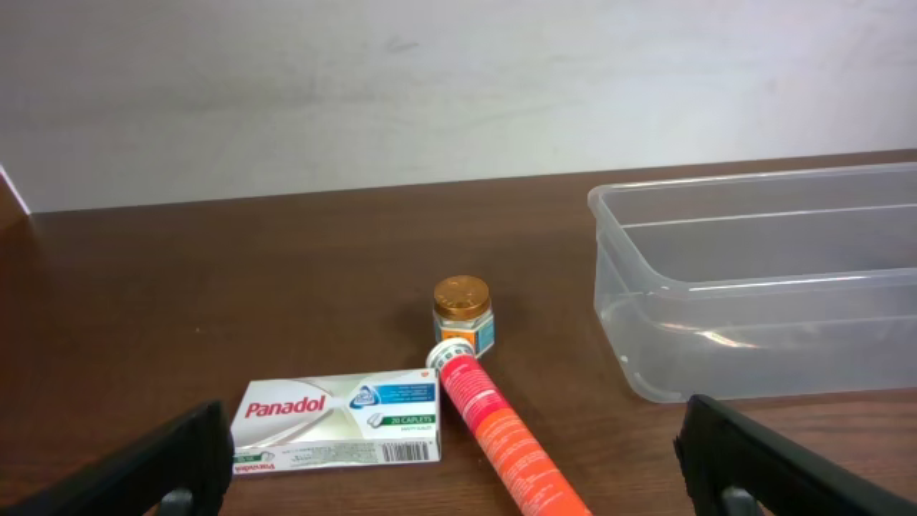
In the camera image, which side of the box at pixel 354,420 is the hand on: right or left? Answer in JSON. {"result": "right"}
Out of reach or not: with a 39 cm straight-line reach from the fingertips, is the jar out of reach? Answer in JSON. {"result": false}
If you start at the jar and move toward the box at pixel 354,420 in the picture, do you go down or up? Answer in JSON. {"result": "down"}
